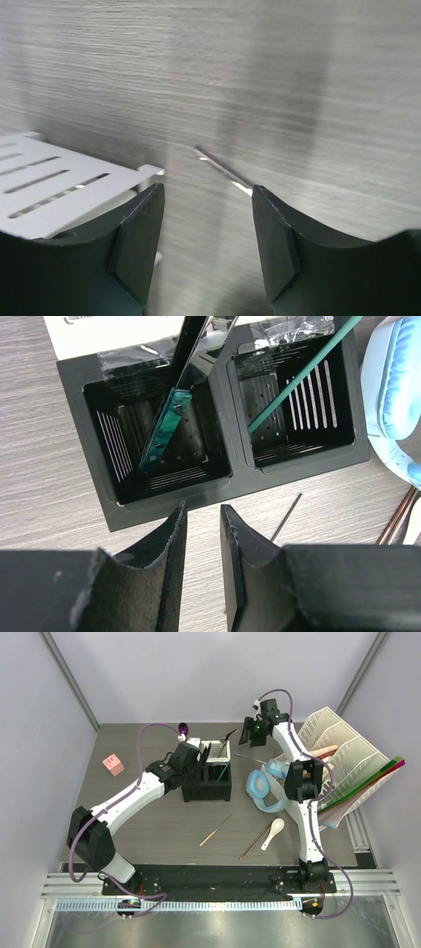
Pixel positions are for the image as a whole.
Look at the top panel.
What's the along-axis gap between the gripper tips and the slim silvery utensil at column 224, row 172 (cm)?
About 4.6cm
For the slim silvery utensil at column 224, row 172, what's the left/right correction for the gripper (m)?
0.013m to the right
